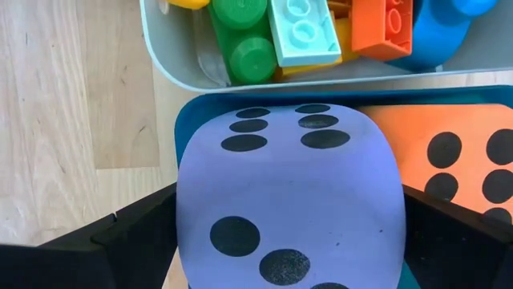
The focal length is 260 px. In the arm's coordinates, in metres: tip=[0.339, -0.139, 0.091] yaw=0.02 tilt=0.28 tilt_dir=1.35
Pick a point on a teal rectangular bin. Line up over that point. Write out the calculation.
Teal rectangular bin: pixel (188, 120)
Spot straight below the gripper: (282, 190)
Offset right in the image ≈ -0.044 m
Offset up in the image ≈ 0.029 m
Image right, in the arm's axes = (cos(yaw), sin(yaw)) = (cos(0.02), sin(0.02)) = (1.000, 0.020)
Image up, in the arm's axes = (-sin(yaw), cos(yaw)) = (-0.020, 1.000)
Move = offset right * image right + offset up * image up = -0.044 * (1.000, 0.020) + 0.029 * (-0.020, 1.000) = (-0.045, 0.028) m
New position = tip + move = (0.339, -0.139) + (-0.045, 0.028) = (0.294, -0.111) m
Length of the move = sqrt((-0.045)^2 + 0.028^2) = 0.053 m
Lined up to begin with (within 0.02 m)? 0.053 >= 0.02, so no
